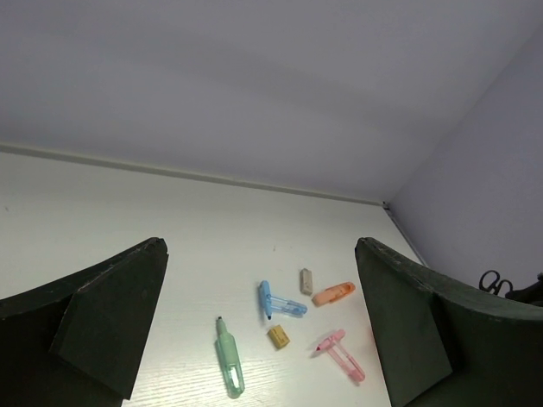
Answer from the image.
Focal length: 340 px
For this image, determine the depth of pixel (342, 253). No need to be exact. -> 78 cm.
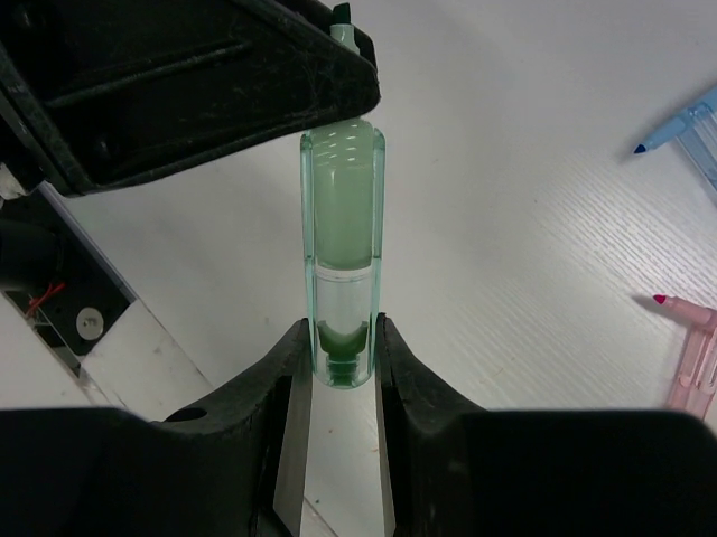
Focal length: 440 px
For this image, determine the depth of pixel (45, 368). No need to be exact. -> 42 cm.
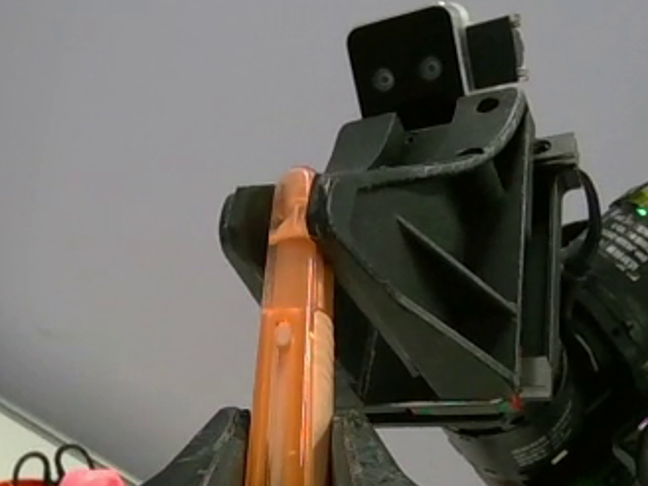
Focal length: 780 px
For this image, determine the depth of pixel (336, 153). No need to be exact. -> 26 cm.
